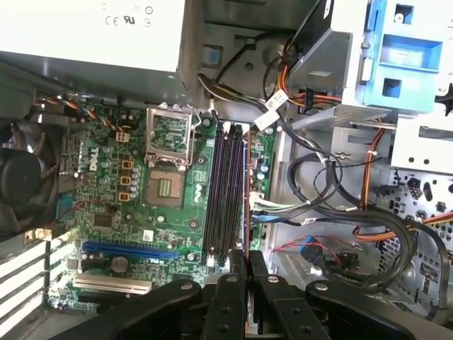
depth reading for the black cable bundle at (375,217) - 258 millimetres
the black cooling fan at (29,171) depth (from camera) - 227 millimetres
